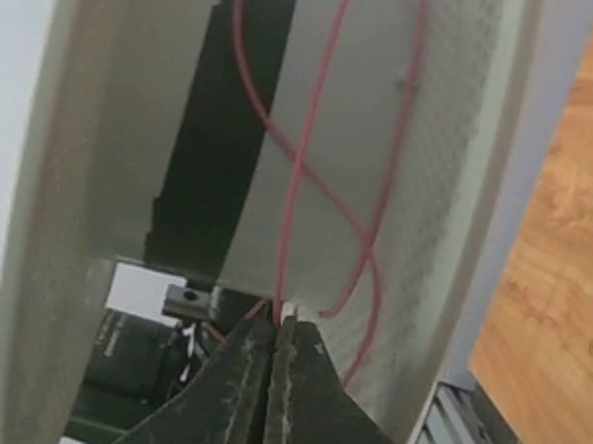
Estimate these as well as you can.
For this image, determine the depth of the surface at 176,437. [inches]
3.6 in
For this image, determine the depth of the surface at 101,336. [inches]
15.3 in
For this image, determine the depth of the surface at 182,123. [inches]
6.5 in
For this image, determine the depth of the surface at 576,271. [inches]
23.3 in
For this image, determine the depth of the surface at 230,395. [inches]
4.1 in
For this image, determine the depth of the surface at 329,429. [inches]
3.6 in
